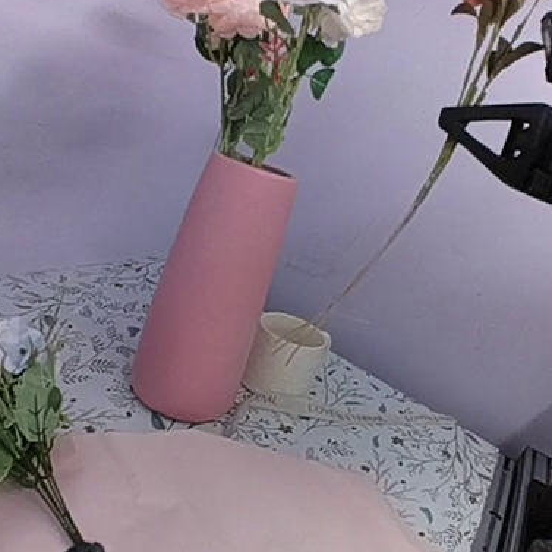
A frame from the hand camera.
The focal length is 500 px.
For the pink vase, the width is 10.4 cm.
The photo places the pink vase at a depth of 45.8 cm.
